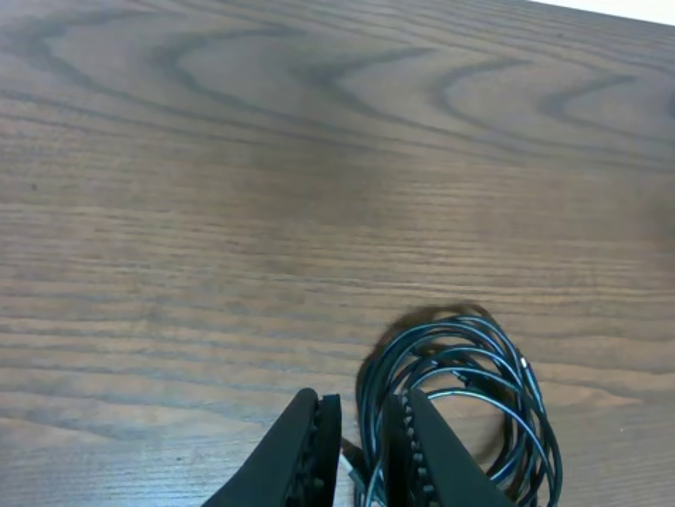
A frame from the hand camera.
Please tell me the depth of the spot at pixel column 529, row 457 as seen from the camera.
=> 30.8cm, roughly.
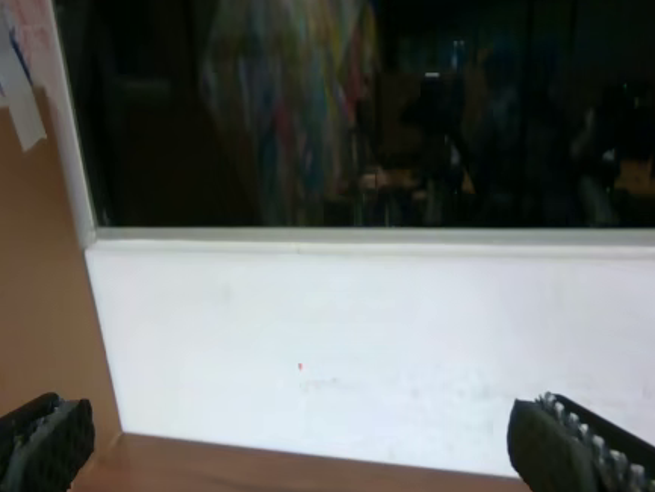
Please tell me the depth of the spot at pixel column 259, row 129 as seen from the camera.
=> 71.6cm, roughly.
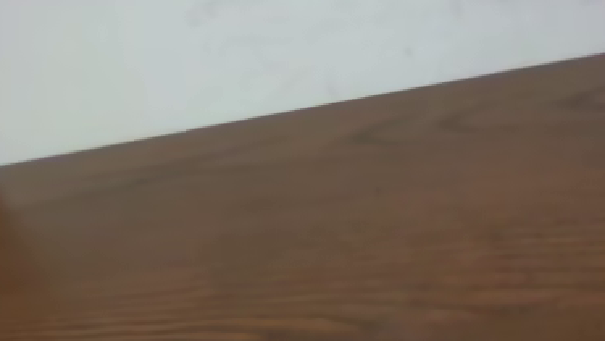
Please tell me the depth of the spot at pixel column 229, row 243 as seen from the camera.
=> 42.7cm, roughly.
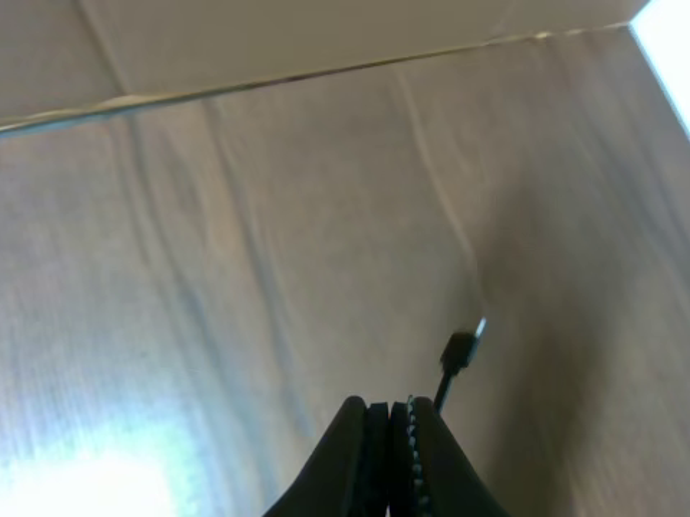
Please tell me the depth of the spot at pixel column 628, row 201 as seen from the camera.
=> 50.1cm, roughly.
